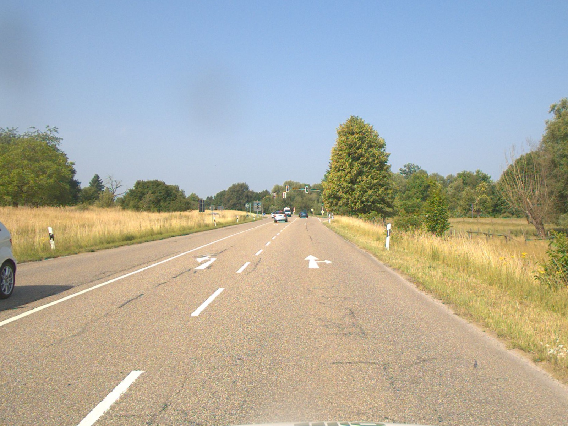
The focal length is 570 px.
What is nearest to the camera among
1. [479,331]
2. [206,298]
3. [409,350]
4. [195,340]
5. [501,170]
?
[409,350]

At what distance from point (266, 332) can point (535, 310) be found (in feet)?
14.5

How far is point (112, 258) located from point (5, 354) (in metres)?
13.5

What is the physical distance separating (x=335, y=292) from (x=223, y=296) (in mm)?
2113

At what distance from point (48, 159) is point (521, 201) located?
58.7 m

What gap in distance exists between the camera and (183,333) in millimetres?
7181

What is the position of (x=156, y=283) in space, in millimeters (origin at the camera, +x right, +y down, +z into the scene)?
(-2697, 1427, 12263)

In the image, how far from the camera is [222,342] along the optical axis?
6745mm

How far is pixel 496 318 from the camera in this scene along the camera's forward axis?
7.74 m

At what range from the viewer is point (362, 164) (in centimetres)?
7800

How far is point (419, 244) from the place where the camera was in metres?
22.1

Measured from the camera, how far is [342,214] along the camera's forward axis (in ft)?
248

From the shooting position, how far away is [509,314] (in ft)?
26.4

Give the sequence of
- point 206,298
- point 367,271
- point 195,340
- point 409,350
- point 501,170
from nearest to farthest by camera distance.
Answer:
point 409,350
point 195,340
point 206,298
point 367,271
point 501,170

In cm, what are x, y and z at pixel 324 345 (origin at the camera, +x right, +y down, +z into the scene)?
(46, 145, 660)

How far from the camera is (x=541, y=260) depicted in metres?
11.4

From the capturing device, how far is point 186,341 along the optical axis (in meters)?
6.75

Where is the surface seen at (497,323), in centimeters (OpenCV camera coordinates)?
(281, 138, 744)

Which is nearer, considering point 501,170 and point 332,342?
point 332,342

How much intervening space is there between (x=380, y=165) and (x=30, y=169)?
43268 millimetres

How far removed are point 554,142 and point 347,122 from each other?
2733 cm

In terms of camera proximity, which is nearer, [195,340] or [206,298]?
[195,340]
